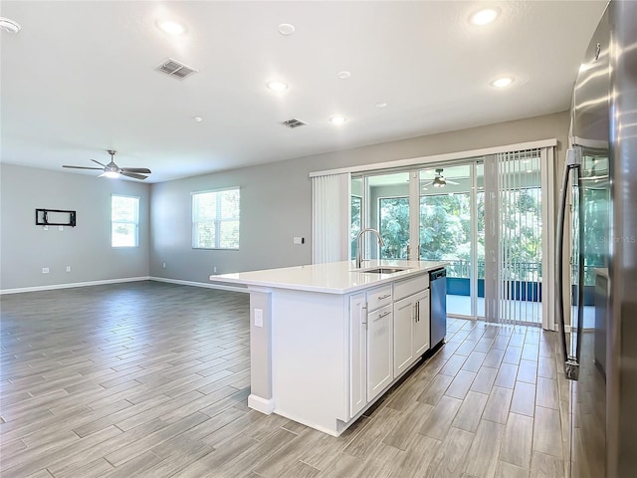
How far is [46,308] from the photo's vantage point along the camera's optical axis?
5.67 m

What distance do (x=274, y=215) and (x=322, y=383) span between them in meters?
5.13

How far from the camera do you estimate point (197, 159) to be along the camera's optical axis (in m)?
6.71

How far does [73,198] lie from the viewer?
8.04 meters

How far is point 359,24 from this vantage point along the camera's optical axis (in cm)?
243

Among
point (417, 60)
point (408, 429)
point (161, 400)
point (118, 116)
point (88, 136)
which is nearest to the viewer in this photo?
point (408, 429)

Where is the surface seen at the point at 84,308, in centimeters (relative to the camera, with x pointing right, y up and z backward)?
(-392, -116, -570)

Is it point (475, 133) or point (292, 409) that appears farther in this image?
point (475, 133)

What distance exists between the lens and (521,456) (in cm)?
182

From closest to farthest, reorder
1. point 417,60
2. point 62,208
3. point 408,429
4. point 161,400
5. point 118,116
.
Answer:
point 408,429 < point 161,400 < point 417,60 < point 118,116 < point 62,208

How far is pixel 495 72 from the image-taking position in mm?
3162

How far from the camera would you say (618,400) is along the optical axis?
77 centimetres

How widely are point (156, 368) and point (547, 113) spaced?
523cm

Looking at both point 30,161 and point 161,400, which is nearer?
point 161,400

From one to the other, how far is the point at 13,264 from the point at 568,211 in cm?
978

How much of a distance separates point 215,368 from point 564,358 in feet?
8.70

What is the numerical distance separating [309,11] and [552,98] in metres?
3.05

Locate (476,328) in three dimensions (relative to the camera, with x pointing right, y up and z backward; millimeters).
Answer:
(2044, -1154, -4410)

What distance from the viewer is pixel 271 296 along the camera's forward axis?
2295 mm

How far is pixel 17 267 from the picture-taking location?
723 cm

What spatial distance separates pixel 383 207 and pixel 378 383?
5482mm

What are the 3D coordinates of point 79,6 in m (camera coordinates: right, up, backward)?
(-1.57, 1.52, -2.23)

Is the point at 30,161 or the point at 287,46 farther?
the point at 30,161
